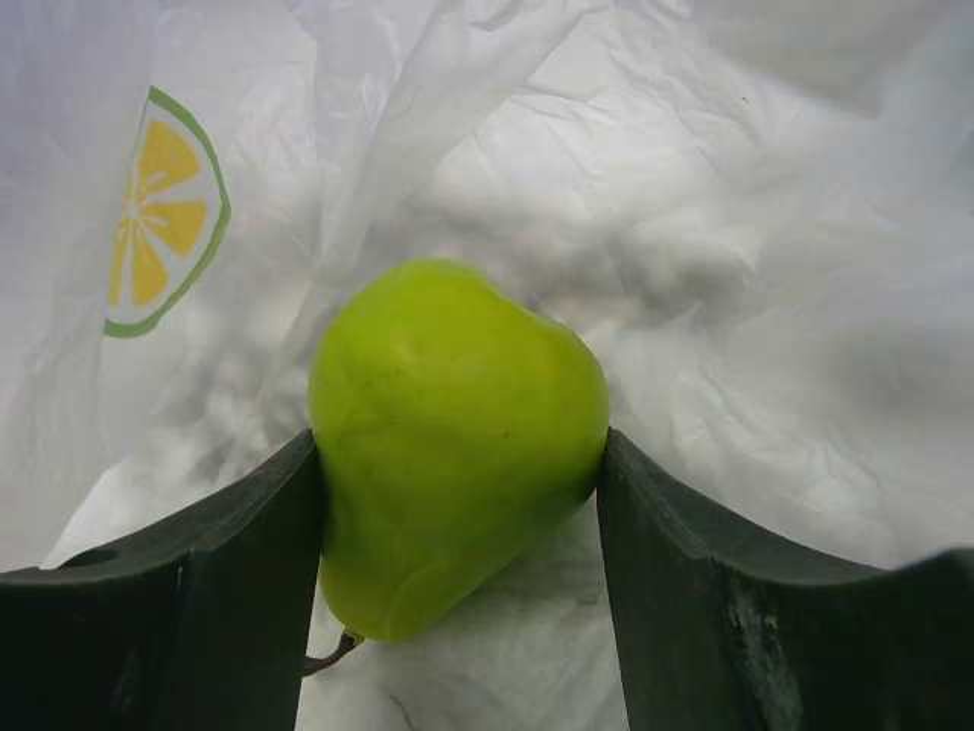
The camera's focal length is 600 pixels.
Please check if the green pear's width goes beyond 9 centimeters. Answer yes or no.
no
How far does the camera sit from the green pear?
Estimated at 11.9 centimeters.
